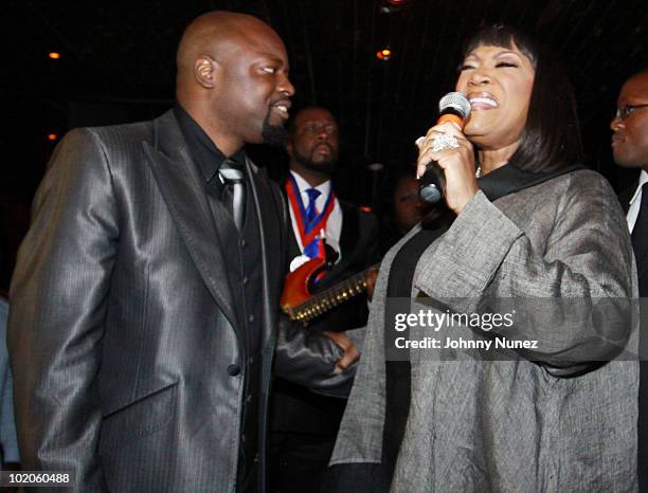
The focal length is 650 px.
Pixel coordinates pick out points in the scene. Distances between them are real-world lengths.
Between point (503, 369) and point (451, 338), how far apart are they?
162mm

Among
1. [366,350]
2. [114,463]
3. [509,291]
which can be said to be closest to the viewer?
[509,291]

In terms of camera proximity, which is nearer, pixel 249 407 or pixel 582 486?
pixel 582 486

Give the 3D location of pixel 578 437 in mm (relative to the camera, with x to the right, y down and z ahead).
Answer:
(572, 429, 1454)

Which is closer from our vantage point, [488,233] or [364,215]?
[488,233]

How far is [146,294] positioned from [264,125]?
75 centimetres

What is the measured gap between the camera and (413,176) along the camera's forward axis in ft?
17.0

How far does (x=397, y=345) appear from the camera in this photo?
1.88 m

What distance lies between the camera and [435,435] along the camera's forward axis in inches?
61.4

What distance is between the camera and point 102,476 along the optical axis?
5.32 ft

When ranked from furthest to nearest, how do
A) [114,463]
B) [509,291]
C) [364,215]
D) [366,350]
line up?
[364,215]
[366,350]
[114,463]
[509,291]

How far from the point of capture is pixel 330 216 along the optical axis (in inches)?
164

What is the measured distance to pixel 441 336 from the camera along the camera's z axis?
5.38 feet

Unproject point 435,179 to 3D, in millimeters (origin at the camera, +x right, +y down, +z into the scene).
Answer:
(257, -155, 1487)

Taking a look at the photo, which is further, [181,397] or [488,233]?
[181,397]

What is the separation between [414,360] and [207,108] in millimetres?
1079

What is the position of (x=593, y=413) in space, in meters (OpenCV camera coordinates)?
(0.61, 0.38, 1.48)

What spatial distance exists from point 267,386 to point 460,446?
2.24ft

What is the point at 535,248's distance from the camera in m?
1.54

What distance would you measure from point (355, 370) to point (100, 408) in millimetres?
1029

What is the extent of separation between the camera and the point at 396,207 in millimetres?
5238

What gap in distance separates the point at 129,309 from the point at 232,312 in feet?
0.90

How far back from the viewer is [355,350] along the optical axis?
2.42 metres
